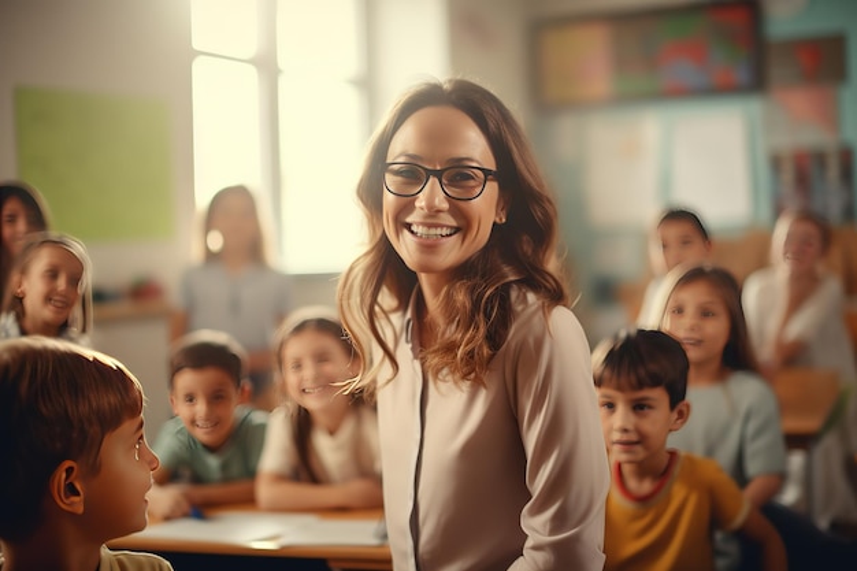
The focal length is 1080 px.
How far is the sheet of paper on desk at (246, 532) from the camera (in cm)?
155.7
